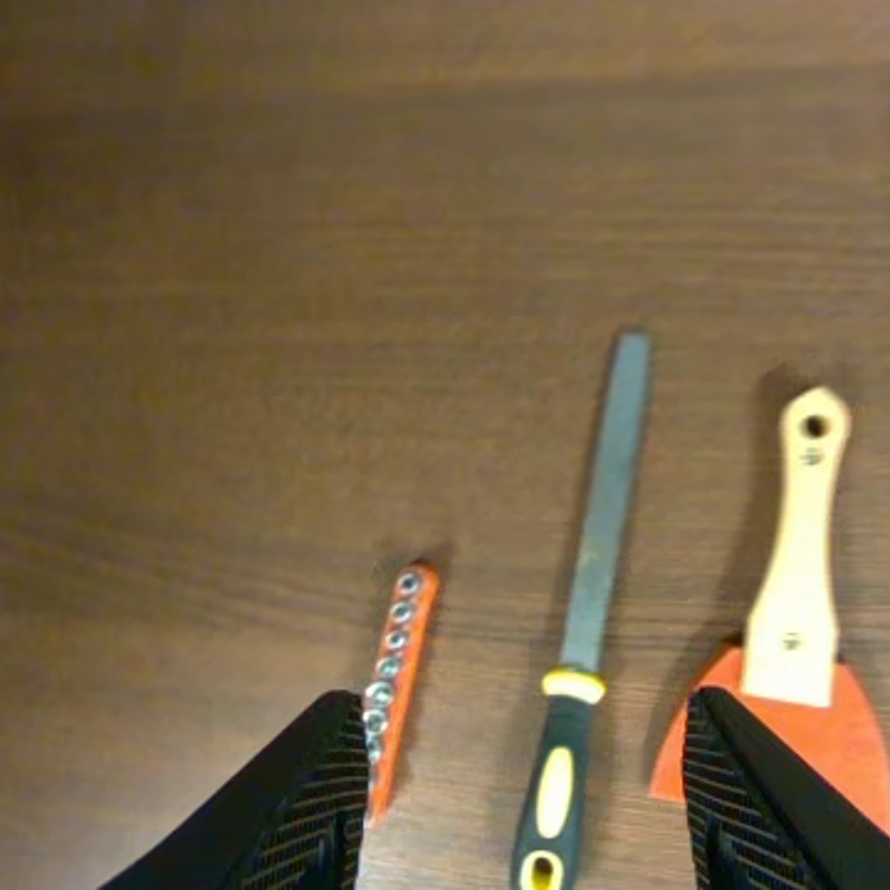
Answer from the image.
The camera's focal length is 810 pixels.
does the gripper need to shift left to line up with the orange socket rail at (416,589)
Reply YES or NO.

YES

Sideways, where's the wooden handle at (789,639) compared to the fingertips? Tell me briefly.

About 10.6 centimetres right, I think.

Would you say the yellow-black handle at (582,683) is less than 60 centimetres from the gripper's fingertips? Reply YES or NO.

YES

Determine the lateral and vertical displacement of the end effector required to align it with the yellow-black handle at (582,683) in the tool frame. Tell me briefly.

Shift 2.2 centimetres right and 16.9 centimetres down.

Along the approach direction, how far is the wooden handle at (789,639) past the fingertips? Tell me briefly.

Around 18.9 centimetres to go.

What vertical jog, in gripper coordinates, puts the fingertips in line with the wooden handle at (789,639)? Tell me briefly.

It's 14.2 centimetres down.

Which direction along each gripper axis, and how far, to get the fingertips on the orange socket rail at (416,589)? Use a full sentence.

Move the gripper 5.3 centimetres left, 14.8 centimetres down and 23.0 centimetres forward.

